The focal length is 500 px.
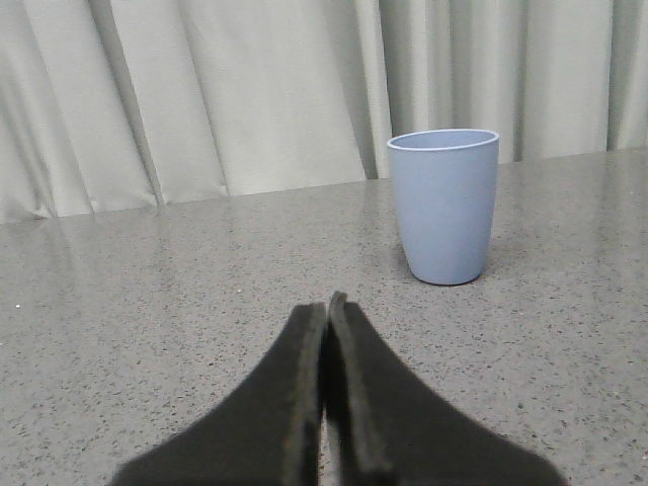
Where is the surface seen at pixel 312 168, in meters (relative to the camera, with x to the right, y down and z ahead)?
(-0.017, -0.072, 0.689)

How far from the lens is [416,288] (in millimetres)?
370

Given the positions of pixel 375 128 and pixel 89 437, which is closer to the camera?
pixel 89 437

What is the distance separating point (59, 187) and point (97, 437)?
1.668 feet

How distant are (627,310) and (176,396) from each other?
0.901 ft

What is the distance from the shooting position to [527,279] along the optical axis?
0.364 meters

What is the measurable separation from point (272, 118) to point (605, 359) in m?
0.502

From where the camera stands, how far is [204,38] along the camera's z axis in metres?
0.639

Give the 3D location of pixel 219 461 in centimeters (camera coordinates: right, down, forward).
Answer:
(-1.3, 2.9, 5.9)

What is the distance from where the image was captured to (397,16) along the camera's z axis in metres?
0.674

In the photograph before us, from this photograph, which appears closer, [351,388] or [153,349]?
[351,388]

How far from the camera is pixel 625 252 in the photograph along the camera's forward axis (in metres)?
0.390

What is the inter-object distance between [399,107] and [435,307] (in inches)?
17.11

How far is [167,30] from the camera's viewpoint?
1.997ft

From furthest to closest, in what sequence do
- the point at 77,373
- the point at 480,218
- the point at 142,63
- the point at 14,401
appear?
the point at 142,63
the point at 480,218
the point at 77,373
the point at 14,401

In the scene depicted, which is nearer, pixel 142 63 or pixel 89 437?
pixel 89 437

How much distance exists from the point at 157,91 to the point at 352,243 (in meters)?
0.340

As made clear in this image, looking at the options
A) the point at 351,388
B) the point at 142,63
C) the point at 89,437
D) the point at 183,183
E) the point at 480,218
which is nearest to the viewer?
the point at 351,388

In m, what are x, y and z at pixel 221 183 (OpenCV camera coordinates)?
(-0.144, -0.051, 0.687)

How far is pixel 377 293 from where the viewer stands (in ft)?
1.205

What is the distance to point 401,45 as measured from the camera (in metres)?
0.683

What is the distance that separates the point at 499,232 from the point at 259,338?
0.253m

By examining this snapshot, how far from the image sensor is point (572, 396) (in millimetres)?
243
